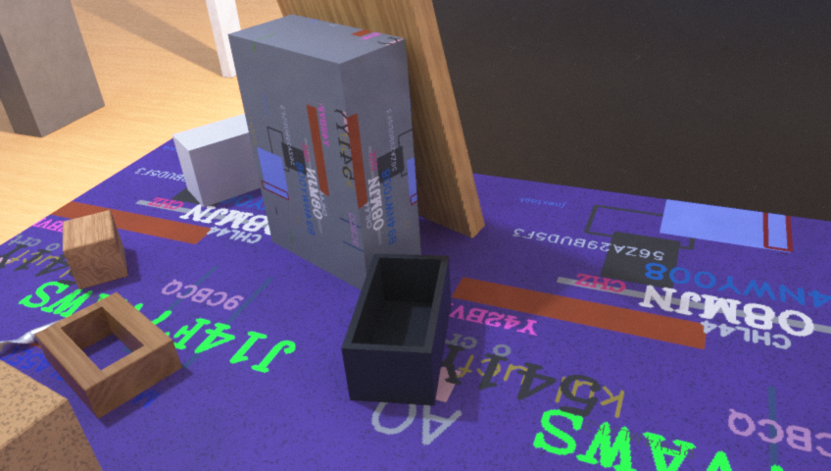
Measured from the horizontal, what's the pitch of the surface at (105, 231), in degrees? 0
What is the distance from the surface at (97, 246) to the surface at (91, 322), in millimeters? 62
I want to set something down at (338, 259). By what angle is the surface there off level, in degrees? 90
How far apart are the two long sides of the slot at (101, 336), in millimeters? 24
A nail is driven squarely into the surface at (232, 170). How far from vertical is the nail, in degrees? 90
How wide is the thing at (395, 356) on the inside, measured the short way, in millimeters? 36
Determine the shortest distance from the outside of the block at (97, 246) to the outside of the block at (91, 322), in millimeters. 46
